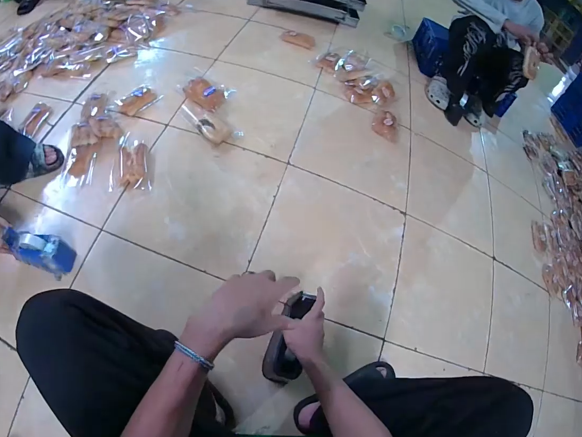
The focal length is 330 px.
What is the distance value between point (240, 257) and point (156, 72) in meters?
0.773

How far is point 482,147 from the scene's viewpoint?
1319mm

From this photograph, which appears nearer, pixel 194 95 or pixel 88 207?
pixel 88 207

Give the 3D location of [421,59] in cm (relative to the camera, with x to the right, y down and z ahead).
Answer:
(72.1, -83.6, 149.3)

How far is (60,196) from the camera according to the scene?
0.760 m

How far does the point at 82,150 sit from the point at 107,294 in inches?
17.79

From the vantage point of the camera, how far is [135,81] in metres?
1.007

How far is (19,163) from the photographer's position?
0.710 metres

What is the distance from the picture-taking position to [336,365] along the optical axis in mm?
730

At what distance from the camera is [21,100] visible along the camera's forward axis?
2.901 ft

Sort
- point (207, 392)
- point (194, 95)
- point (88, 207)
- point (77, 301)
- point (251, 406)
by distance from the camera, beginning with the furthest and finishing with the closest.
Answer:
1. point (194, 95)
2. point (88, 207)
3. point (251, 406)
4. point (207, 392)
5. point (77, 301)

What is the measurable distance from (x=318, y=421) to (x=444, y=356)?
474 millimetres

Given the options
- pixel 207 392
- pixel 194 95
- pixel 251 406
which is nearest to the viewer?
pixel 207 392

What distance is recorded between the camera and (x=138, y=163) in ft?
2.753

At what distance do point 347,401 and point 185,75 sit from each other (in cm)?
112.7

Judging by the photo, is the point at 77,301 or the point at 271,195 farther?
the point at 271,195

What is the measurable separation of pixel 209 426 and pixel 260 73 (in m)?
1.148

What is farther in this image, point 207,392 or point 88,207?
point 88,207

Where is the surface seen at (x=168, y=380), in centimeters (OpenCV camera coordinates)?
(-12.1, 16.5, 28.6)

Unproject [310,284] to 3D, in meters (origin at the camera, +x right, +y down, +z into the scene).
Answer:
(0.052, 0.165, 0.820)

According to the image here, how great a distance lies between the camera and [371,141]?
3.636 feet

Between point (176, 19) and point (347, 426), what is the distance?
1637 mm

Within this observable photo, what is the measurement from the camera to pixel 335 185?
0.979 m
